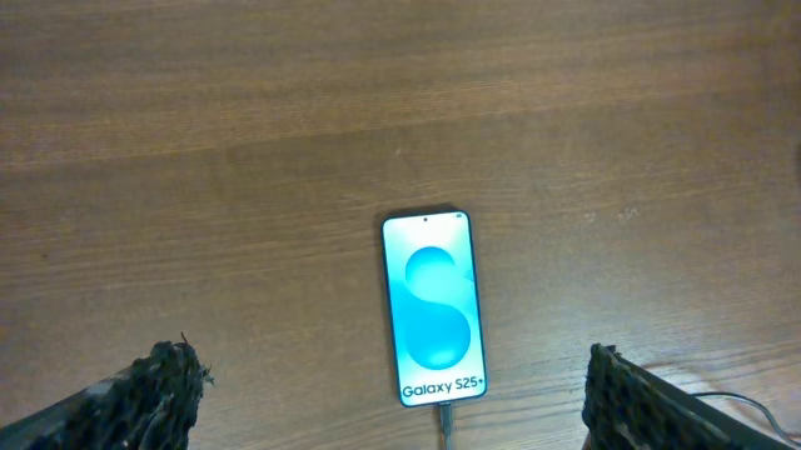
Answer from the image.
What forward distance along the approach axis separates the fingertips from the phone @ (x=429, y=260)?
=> That'd be 22.1 cm.
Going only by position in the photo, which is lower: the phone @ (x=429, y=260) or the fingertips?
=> The fingertips are lower in the photo.
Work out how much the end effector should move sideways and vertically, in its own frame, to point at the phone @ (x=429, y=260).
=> Go 2.4 cm to the right and 10.3 cm down.
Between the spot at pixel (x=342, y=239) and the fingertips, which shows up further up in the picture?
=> In the picture, the spot at pixel (x=342, y=239) appears further up.
